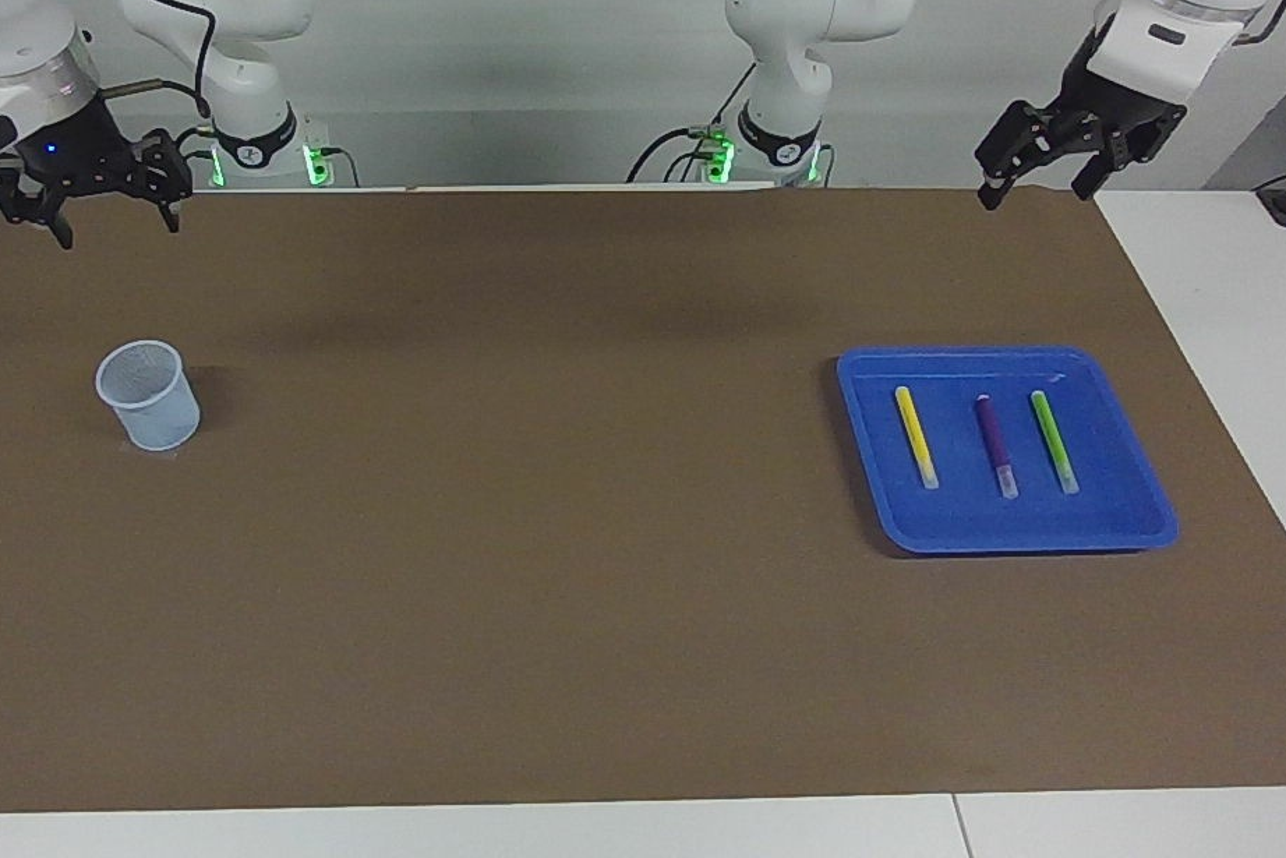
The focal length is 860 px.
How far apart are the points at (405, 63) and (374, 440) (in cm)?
107.0
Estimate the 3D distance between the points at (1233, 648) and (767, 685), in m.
0.492
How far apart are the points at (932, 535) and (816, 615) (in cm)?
16.4
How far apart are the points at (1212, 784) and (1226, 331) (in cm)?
61.0
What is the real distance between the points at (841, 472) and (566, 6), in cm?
113.2
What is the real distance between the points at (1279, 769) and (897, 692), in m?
0.357
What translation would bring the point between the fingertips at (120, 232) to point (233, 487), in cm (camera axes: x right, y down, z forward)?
3.6, 26.0, 19.2
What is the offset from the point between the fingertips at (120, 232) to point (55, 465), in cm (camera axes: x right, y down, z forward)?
-17.0, 23.6, 20.1
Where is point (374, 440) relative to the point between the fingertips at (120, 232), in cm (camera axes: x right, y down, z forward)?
18.9, 21.0, 23.0
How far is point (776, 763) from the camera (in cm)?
80.5
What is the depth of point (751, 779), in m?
0.796
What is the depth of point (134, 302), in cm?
111.4
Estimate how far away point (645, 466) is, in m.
0.991
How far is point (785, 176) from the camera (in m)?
1.359
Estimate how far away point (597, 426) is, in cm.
101.9
